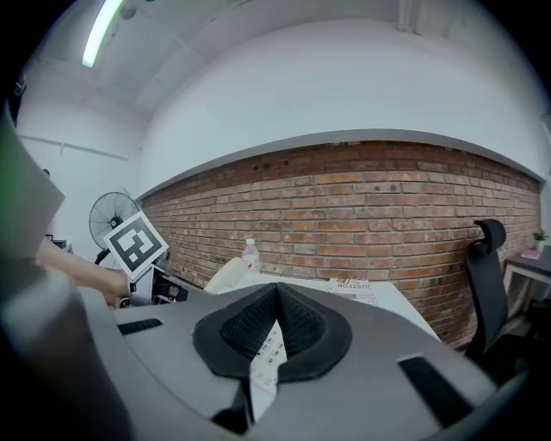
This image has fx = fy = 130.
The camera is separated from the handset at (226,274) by 0.212 meters.
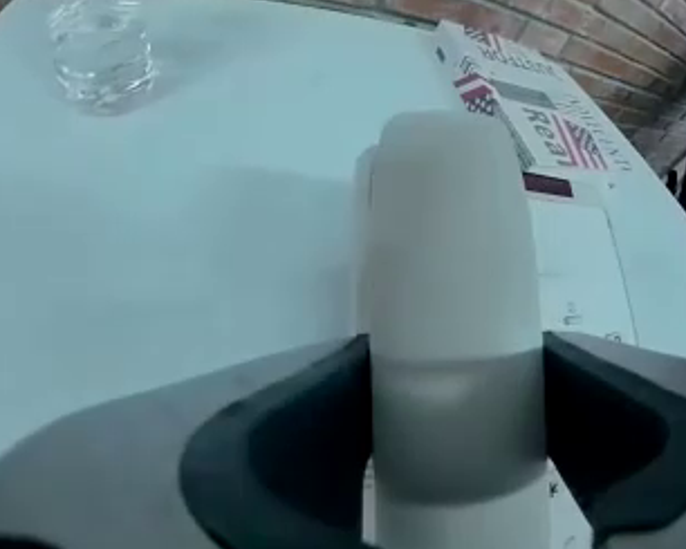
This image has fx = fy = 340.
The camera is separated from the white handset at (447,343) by 0.080 meters.
